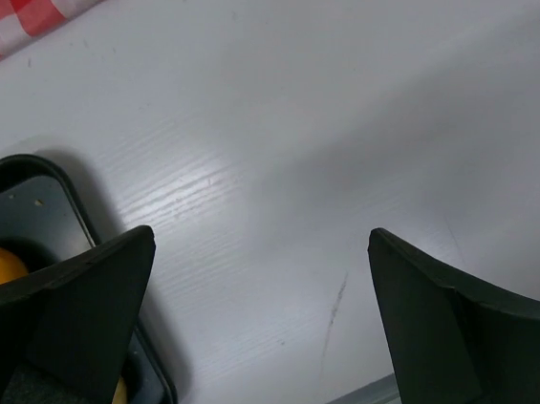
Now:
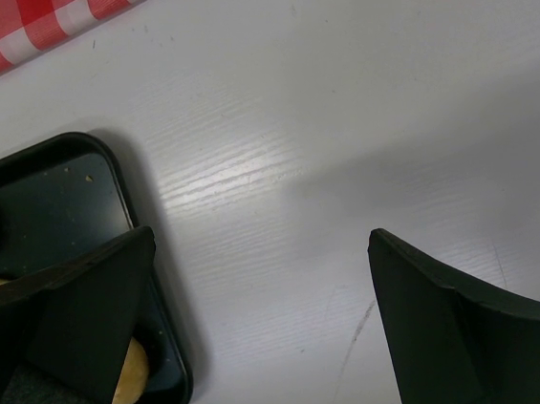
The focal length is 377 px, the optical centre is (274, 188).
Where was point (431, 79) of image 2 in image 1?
[369, 68]
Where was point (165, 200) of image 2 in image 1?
[125, 214]
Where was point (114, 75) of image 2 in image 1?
[55, 93]
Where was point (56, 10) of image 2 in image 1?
out of view
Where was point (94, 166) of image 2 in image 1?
[43, 189]
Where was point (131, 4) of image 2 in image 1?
[67, 18]
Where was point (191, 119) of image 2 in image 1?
[143, 129]
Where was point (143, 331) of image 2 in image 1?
hidden
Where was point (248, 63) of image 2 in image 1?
[196, 68]
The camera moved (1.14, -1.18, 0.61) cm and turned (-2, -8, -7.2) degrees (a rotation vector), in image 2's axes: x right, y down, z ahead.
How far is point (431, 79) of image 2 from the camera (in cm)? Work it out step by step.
Match in image 1: (369, 68)
Lens distortion: small
Without the rotation = (369, 68) rotated by (2, 8, 7.2) degrees = (445, 64)
Shift in y = 64 − 79 = -15 px
Pixels from centre = 64 − 188 = -124 px
Depth = (focal length × move down − pixels from centre × move ahead) ÷ shift = (377 × (-1.18) − (-124) × 0.61) ÷ (-15) = (-444.86 − (-75.64)) ÷ (-15) = -369.22 ÷ (-15) = 24.6 cm
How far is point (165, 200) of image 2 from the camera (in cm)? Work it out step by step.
Match in image 1: (125, 214)
Lens distortion: small
Without the rotation = (125, 214) rotated by (2, 8, 7.2) degrees = (182, 185)
Shift in x = 182 − 165 = 17 px
Pixels from centre = 182 − 274 = -92 px
Depth = (focal length × move right − pixels from centre × move ahead) ÷ shift = (377 × 1.14 − (-92) × 0.61) ÷ 17 = (429.78 − (-56.12)) ÷ 17 = 485.9 ÷ 17 = 28.6 cm
